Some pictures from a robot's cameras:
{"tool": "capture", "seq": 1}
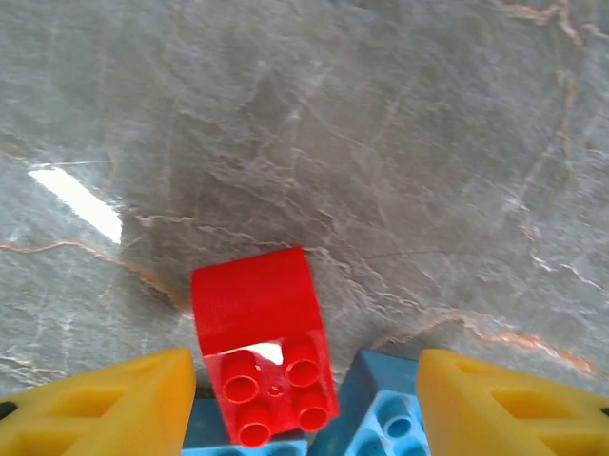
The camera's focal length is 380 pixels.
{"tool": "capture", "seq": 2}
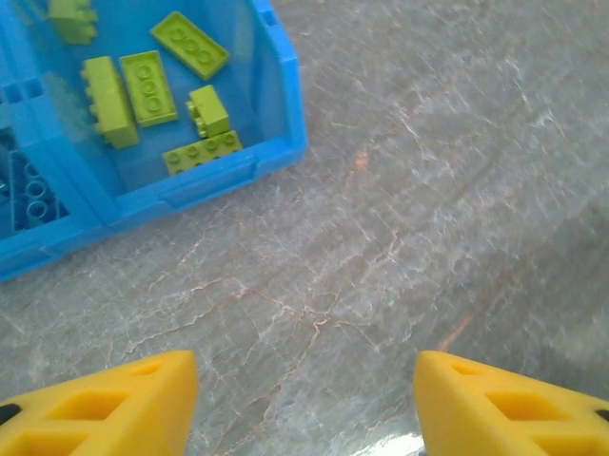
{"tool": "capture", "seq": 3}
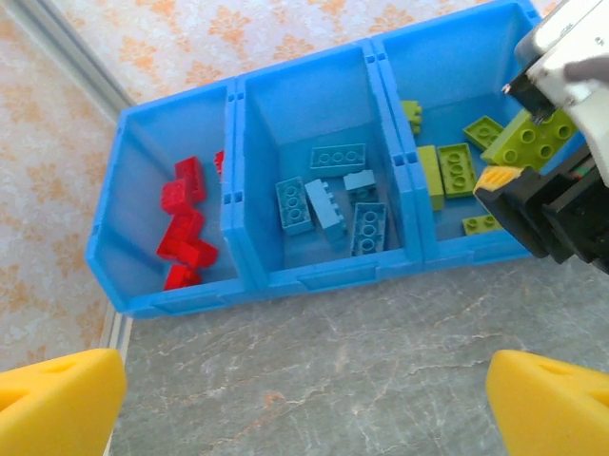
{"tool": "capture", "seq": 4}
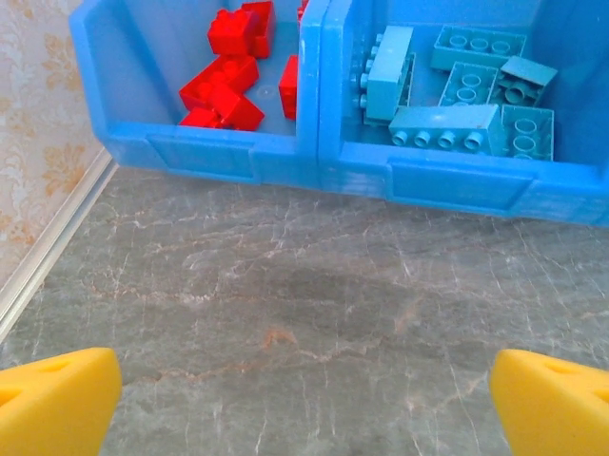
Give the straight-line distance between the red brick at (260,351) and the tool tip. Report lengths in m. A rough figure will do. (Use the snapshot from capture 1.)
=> roughly 0.01 m
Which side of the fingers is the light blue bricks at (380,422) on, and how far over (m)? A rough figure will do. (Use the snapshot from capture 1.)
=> Roughly 0.02 m to the right for the light blue bricks at (380,422).
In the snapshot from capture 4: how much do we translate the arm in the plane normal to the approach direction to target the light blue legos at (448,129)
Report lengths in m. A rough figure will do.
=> 0.08 m to the right and 0.03 m up to line up with the light blue legos at (448,129).
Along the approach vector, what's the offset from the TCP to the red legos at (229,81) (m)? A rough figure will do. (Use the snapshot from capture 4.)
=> 0.26 m more.
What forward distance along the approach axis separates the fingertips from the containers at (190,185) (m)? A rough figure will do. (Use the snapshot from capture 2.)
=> Looks like 0.18 m.
